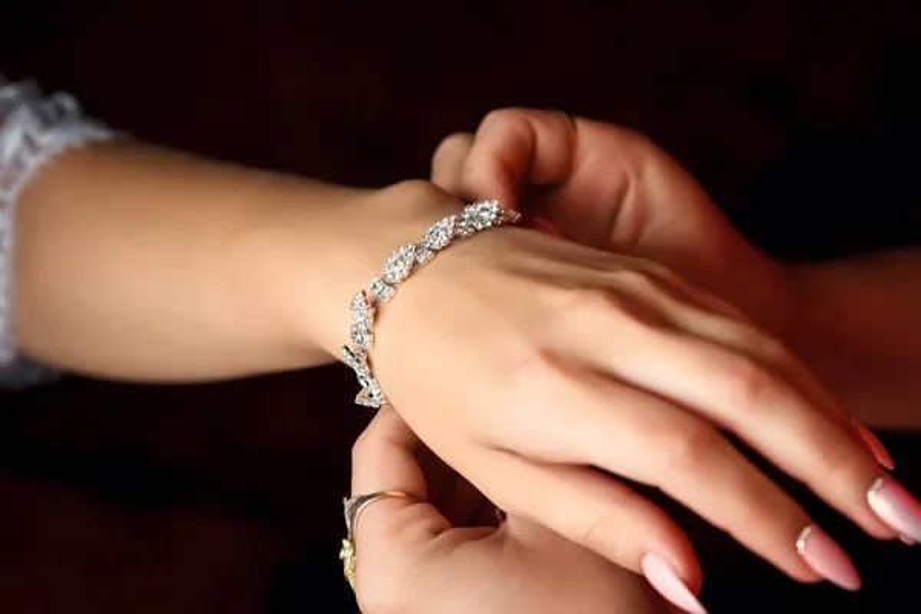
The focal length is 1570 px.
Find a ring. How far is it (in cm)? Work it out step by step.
Pixel: (352, 525)
Opposite edges: (343, 574), (379, 491)
Apparent span = sqrt((379 - 343)**2 + (574 - 491)**2) = 90 px
True span ~ 2.0 cm
Depth = focal length * true span / apparent span = 1570 * 2.0 / 90 = 34.9 cm
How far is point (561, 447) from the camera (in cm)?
29.5
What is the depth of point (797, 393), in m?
0.29
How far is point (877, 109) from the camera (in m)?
0.50
